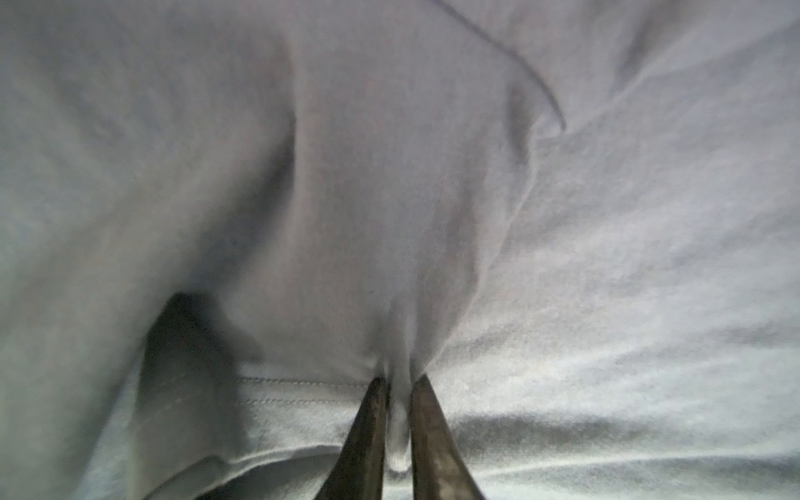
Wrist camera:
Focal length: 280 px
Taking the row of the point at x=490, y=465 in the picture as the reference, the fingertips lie above it.
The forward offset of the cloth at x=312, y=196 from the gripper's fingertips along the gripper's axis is 0.6 cm.
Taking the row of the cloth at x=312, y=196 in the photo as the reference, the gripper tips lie below it.
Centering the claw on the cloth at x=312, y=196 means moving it 2.1 cm left and 6.5 cm up.
